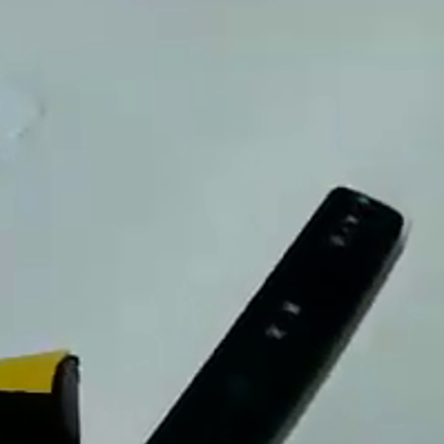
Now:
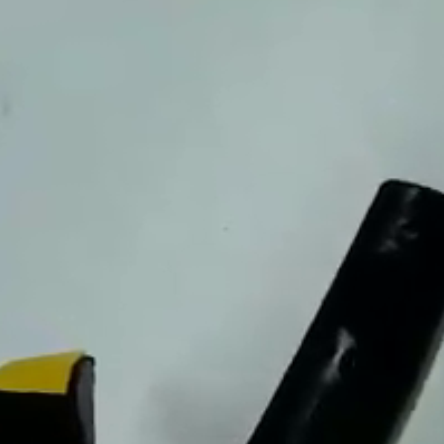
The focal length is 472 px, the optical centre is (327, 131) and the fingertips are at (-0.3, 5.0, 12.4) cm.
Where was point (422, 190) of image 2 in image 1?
[369, 199]
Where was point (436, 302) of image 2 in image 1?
[362, 287]
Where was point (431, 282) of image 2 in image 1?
[360, 271]
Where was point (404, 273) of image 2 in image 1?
[340, 261]
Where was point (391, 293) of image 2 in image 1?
[325, 276]
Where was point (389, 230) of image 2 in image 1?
[335, 227]
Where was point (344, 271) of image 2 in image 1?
[288, 256]
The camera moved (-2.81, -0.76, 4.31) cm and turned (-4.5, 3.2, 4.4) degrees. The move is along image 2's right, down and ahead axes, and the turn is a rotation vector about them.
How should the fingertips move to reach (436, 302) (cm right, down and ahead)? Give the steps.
Match in image 1: (362, 287)
Lens distortion: large, but it has little effect on this depth
Corrected for the turn = (362, 287) rotated by (4.5, -3.2, -4.4) degrees = (345, 244)
Shift in x = 345 − 436 = -91 px
Pixels from centre = 345 − 327 = 18 px
Depth = (focal length × move right − pixels from centre × move ahead) / shift = (472 × (-2.81) − 18 × 4.31) / (-91) = (-1326.32 − 77.58) / (-91) = -1403.9 / (-91) = 15.4 cm
Right of the camera ≈ 3.8 cm
Down from the camera ≈ 6.0 cm
From the fingertips = (right, down, depth) − fingertips = (3.8, 6.0, 15.4) − (-0.3, 5.0, 12.4) = (4.1, 1.0, 3.0) cm
Between the fingers? no
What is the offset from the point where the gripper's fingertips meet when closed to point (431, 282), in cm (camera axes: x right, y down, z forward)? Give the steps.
Match in image 1: (360, 271)
Lens distortion: large, but it has little effect on this depth
Corrected for the turn = (360, 271) rotated by (4.5, -3.2, -4.4) degrees = (342, 229)
Shift in x = 342 − 431 = -89 px
Pixels from centre = 342 − 327 = 15 px
Depth = (focal length × move right − pixels from centre × move ahead) / shift = (472 × (-2.81) − 15 × 4.31) / (-89) = (-1326.32 − 64.65) / (-89) = -1390.97 / (-89) = 15.6 cm
Right of the camera ≈ 3.7 cm
Down from the camera ≈ 5.3 cm
From the fingertips = (right, down, depth) − fingertips = (3.7, 5.3, 15.6) − (-0.3, 5.0, 12.4) = (4.0, 0.3, 3.2) cm
Between the fingers? no
